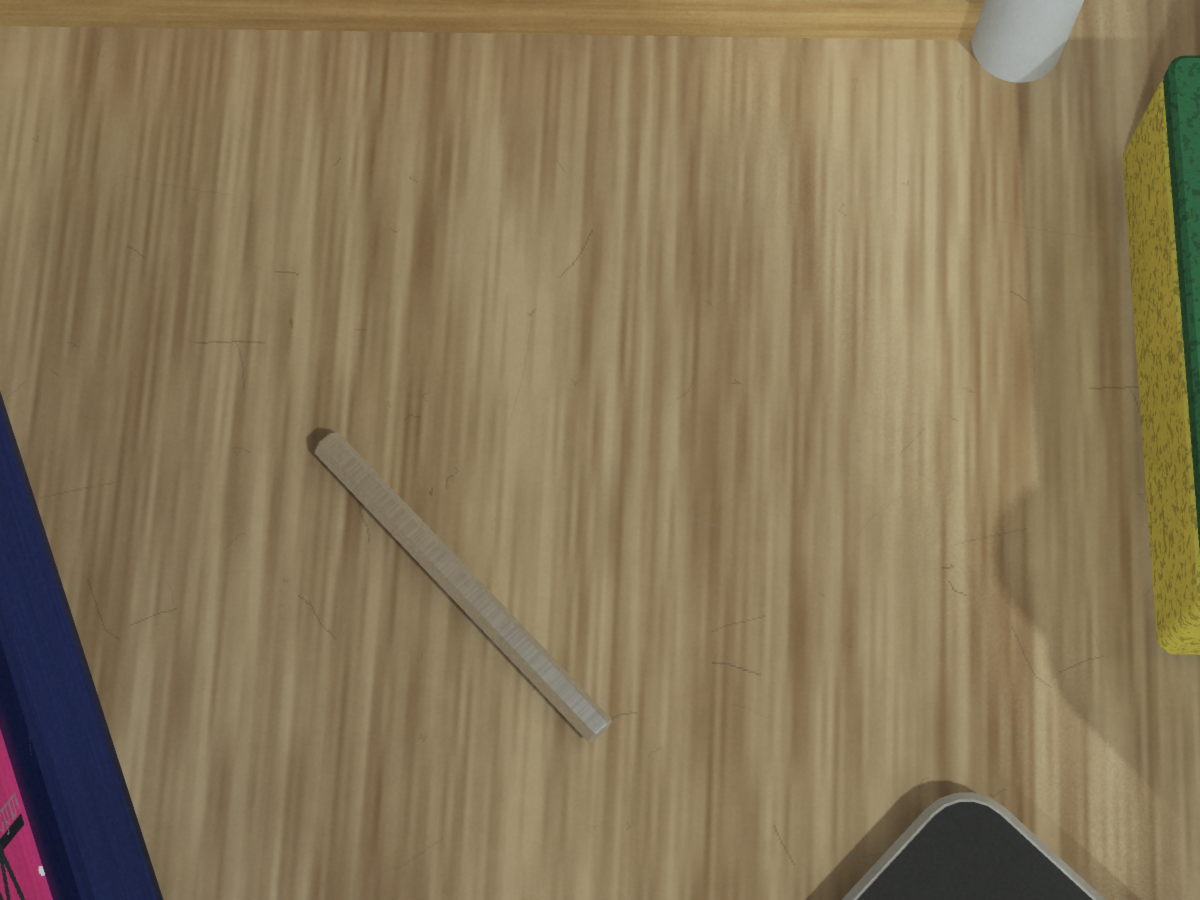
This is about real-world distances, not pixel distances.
Point x=486, y=594 lies at a distance from point x=390, y=666 of about 22 millimeters.
Straight-line distance, point x=548, y=774 to point x=749, y=36: 156 millimeters.
Point x=390, y=666 appears at a camera distance of 450 millimeters.
The camera sees point x=548, y=774 at a depth of 444 millimeters.
Going straight from point x=151, y=849 to point x=252, y=101 covers 150 millimeters.
